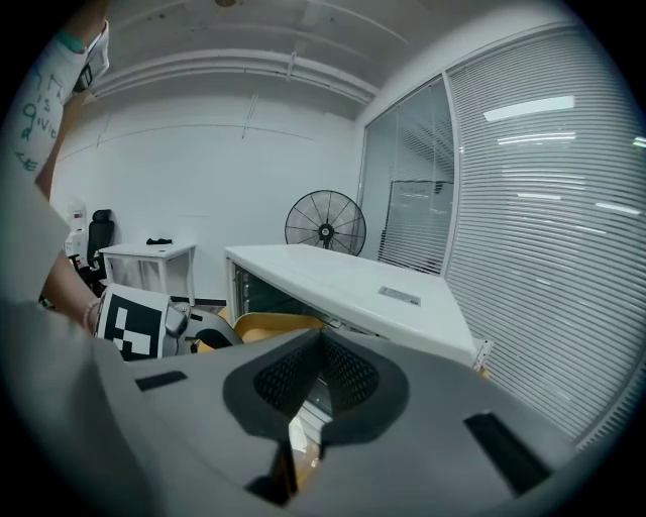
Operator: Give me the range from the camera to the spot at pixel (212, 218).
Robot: 54.5 in.
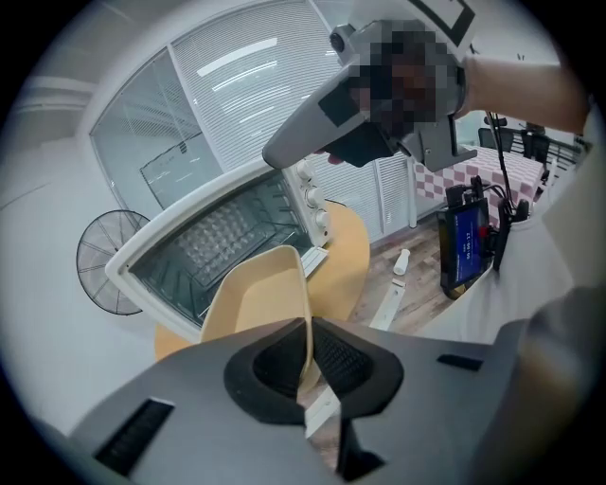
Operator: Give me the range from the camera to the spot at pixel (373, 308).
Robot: 34.0 in.
